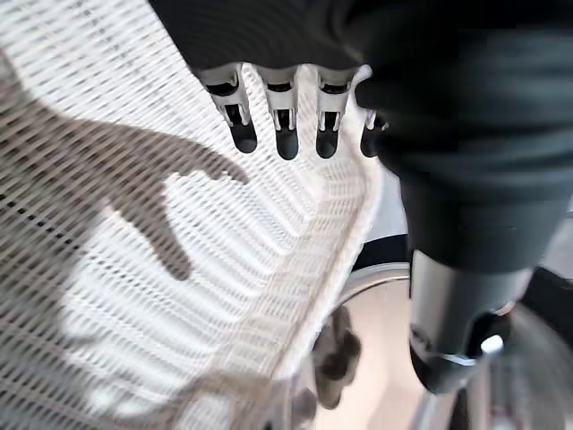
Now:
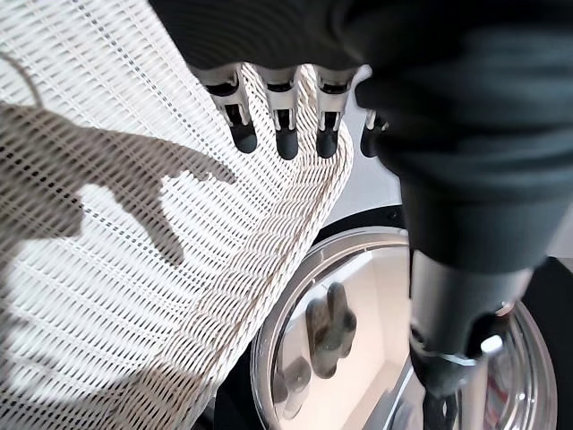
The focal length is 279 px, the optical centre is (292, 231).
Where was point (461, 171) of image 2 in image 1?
on the gripper
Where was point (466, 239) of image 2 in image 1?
on the gripper
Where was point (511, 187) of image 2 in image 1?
on the gripper
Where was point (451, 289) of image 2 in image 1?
on the gripper
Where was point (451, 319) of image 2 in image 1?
on the gripper
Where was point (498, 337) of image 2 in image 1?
on the gripper
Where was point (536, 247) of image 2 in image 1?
on the gripper
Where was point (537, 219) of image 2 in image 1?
on the gripper
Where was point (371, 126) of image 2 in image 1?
on the gripper
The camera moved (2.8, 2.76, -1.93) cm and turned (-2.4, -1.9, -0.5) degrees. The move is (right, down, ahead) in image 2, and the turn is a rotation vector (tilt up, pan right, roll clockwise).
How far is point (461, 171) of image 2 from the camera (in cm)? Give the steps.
Same point in image 1: it moves with the camera, so can't triangulate
Estimated depth ~ 5.3 cm
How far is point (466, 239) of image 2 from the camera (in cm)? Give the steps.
Same point in image 1: it moves with the camera, so can't triangulate
Estimated depth ~ 6.0 cm
